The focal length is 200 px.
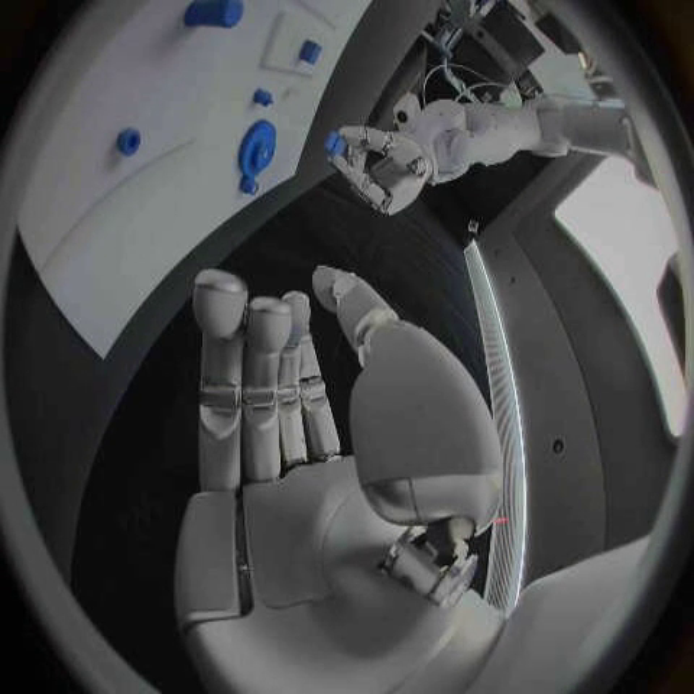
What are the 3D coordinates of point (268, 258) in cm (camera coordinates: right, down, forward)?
(-33.0, -31.6, 80.6)

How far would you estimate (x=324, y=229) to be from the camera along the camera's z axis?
3.297ft

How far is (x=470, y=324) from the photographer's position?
1.49 meters

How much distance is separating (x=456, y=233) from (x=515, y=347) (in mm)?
1390

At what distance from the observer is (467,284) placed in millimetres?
1773

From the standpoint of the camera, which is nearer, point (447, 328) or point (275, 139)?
point (275, 139)

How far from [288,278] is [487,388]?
1.60m

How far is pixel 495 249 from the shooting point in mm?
1653

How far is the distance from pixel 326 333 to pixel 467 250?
227.3cm

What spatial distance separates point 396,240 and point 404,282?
318 mm

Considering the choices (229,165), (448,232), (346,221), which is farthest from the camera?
(448,232)

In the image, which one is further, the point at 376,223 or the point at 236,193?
the point at 376,223

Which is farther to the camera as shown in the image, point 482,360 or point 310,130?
point 482,360

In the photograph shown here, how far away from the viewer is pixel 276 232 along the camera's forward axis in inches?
34.15

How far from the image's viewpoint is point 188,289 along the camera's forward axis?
229 millimetres

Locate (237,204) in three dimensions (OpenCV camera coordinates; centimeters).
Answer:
(-14.5, -15.7, 22.1)

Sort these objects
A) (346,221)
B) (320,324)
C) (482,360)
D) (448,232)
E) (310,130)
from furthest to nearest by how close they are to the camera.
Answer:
(448,232), (482,360), (346,221), (320,324), (310,130)

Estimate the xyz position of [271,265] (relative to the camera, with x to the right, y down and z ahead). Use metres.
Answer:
(-0.312, -0.285, 0.801)

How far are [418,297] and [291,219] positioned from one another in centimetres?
85.9

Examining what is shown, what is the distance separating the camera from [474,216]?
1.83m

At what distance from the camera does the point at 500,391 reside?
121.3 cm

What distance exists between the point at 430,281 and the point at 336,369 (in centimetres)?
100.8

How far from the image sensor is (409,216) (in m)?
1.58
